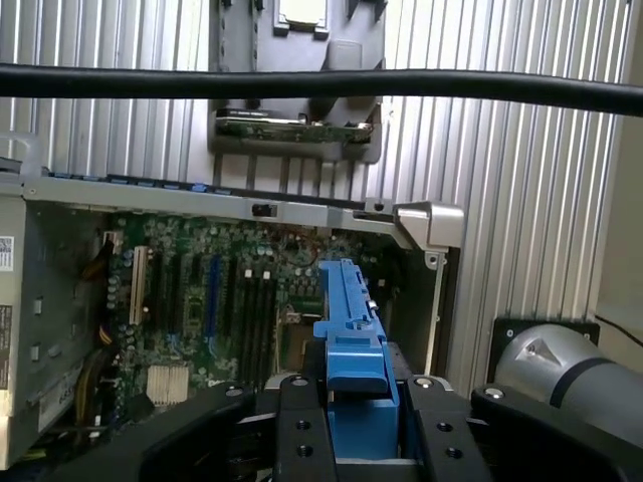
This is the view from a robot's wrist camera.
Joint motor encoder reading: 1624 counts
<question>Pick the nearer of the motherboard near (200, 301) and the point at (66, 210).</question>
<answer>the point at (66, 210)</answer>
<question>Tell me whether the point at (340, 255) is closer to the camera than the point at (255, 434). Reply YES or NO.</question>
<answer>NO</answer>
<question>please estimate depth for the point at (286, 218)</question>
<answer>0.314m</answer>
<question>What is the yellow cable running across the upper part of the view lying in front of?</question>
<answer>The cable is black rather than yellow, and it passes in front of a ridged metal surface.</answer>
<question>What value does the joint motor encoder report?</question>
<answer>1624 counts</answer>
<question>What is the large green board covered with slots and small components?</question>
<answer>It is a computer motherboard.</answer>
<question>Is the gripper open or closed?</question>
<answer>Closed on a blue part</answer>
